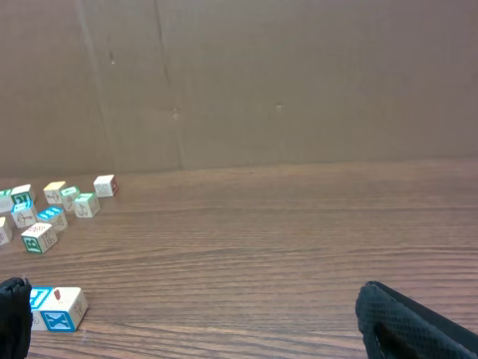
1. Take the cream lettered block at pixel column 63, row 309 as the reference point: in the frame, is the pale cube at pixel column 39, row 235 up or down from it?
A) down
B) up
B
2. Is the width of the cream lettered block at pixel column 63, row 309 smaller than 2 cm?
A) No
B) Yes
A
